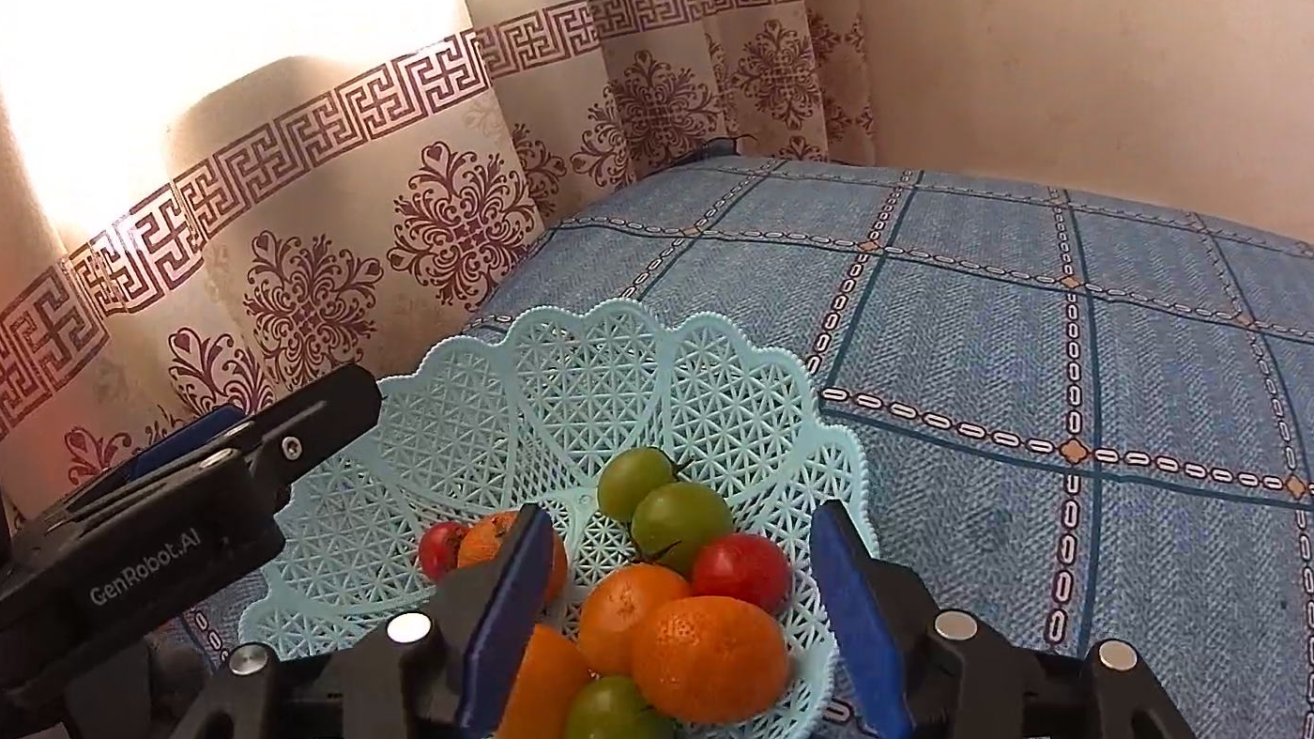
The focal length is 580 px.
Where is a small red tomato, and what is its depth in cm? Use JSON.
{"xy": [740, 566], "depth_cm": 15.8}
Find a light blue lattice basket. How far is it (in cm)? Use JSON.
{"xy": [489, 426], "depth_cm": 24.7}
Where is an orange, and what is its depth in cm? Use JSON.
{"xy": [709, 659], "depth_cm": 12.2}
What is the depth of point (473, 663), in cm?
7.0
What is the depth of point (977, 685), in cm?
6.0
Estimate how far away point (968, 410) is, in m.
0.228
